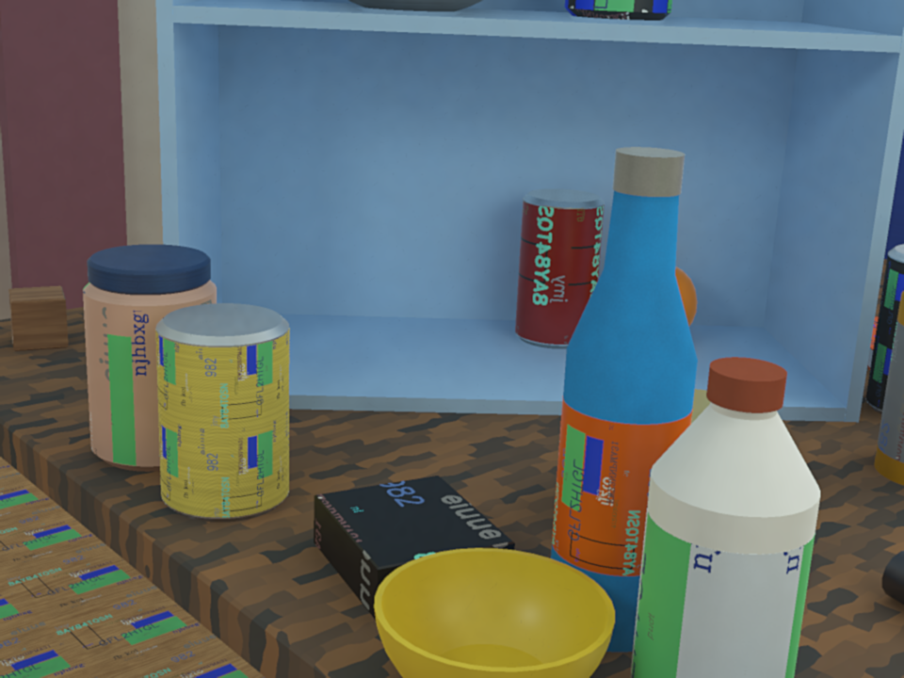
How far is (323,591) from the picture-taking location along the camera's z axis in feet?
1.979

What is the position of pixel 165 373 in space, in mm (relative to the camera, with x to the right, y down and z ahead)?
(-158, 19, 655)

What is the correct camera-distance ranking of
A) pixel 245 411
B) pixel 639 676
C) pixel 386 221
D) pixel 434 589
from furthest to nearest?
pixel 386 221 > pixel 245 411 > pixel 434 589 > pixel 639 676

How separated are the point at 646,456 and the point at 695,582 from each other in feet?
0.258

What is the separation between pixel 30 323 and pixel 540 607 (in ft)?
1.816

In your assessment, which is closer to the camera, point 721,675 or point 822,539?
point 721,675

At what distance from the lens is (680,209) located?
40.45 inches

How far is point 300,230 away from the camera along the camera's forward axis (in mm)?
1017

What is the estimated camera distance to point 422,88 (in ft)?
3.236

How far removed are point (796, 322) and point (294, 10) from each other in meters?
0.481

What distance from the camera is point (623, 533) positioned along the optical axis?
0.542m

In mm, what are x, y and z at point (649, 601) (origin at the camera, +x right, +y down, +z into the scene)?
(81, 108, 489)

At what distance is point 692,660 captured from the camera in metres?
0.475

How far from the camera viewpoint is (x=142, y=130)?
2975mm

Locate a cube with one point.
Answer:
[38,318]

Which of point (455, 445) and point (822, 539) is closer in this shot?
point (822, 539)

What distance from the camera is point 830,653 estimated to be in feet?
1.861

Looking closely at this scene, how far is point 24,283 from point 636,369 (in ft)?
8.114
